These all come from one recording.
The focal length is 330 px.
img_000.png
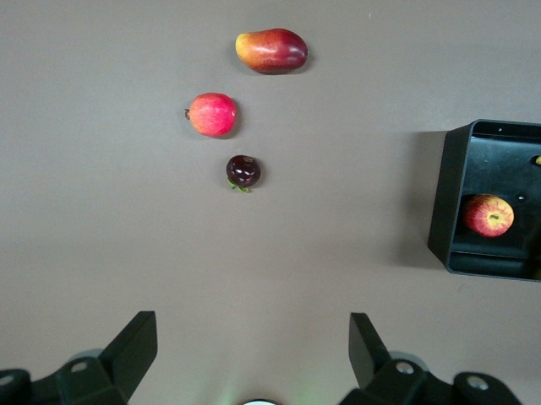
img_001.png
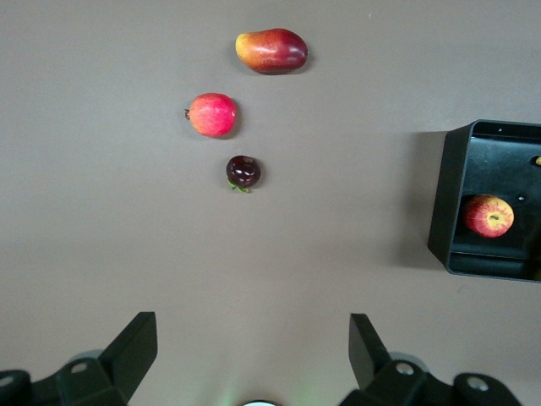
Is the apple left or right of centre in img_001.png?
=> Right
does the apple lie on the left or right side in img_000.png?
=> Right
